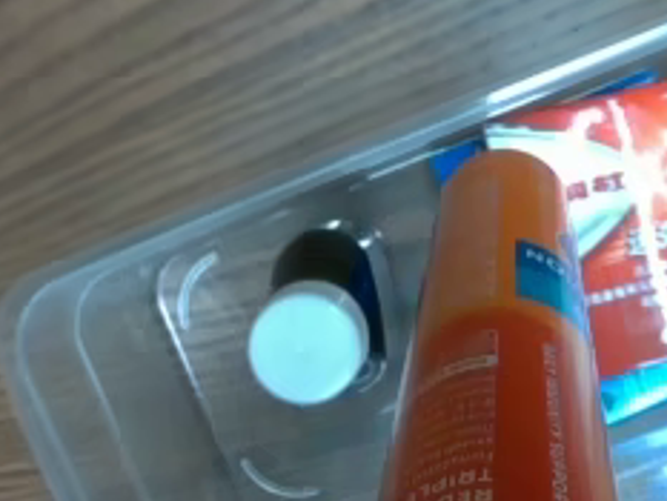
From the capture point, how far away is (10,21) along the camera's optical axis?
36.5cm

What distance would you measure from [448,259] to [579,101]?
0.506 ft

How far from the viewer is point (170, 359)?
37.3cm

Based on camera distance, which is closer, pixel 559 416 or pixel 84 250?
pixel 559 416

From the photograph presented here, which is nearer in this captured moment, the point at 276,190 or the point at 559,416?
the point at 559,416

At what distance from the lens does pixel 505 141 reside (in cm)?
28.4

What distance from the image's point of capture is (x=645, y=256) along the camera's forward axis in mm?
281

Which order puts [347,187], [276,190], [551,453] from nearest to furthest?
1. [551,453]
2. [276,190]
3. [347,187]

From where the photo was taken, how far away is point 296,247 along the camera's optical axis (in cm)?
29.2

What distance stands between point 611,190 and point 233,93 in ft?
0.49

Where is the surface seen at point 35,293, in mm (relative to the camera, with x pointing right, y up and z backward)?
(-80, -12, -273)

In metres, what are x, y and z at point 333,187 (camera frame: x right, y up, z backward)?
(0.001, 0.024, -0.358)

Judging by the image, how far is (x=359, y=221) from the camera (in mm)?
358

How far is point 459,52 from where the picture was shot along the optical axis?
0.35 m

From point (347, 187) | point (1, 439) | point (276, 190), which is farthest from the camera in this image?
point (1, 439)

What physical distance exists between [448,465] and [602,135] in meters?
0.21

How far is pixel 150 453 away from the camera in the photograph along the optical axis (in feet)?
1.24

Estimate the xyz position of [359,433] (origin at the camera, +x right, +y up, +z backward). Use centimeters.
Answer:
(1.1, -7.1, -36.8)

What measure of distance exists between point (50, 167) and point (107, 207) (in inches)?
1.01

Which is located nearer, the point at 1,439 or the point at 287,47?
the point at 287,47

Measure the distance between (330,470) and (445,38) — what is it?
17.3 centimetres

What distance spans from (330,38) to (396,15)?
2.6 cm

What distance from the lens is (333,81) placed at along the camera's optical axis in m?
0.35
